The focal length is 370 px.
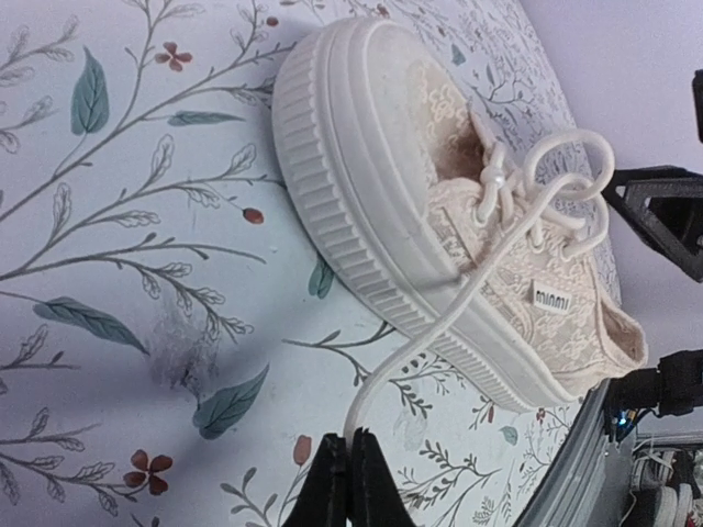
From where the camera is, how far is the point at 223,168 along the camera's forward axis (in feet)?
0.403

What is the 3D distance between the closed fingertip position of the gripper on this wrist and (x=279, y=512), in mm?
46

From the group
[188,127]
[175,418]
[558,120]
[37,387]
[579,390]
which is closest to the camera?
[37,387]

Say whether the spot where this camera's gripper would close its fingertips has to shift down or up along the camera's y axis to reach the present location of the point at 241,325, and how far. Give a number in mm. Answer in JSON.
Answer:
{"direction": "up", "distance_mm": 30}

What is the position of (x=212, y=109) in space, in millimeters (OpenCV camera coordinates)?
(-49, -54, 123)

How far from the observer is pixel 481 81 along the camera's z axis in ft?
0.960

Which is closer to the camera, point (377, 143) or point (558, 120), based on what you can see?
point (377, 143)

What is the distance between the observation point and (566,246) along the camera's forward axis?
0.141 m

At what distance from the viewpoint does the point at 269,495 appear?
4.25 inches

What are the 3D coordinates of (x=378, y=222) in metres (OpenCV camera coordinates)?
(0.010, -0.011, 0.118)

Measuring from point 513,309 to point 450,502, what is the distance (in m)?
0.114

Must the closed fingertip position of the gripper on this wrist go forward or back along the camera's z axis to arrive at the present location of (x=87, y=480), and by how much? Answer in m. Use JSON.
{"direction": "back", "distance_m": 0.020}

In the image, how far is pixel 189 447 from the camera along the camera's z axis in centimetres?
9.6

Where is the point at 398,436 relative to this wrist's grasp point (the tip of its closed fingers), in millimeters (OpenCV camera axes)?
(22, 26, 57)

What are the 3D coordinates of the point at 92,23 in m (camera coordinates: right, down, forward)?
(-0.092, -0.084, 0.095)

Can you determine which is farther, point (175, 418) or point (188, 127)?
point (188, 127)

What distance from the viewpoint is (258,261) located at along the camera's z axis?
125 millimetres

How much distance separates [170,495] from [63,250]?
3.07 inches

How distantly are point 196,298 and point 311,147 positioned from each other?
59 millimetres

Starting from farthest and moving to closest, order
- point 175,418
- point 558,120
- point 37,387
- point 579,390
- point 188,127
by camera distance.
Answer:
point 558,120
point 579,390
point 188,127
point 175,418
point 37,387

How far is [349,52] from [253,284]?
0.083 m

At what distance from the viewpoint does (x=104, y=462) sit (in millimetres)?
79

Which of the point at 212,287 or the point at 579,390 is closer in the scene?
the point at 212,287

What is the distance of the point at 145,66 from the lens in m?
0.108

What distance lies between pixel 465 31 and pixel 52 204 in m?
0.361

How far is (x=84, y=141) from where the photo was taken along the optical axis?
91 mm

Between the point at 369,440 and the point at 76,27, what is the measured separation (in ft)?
0.530
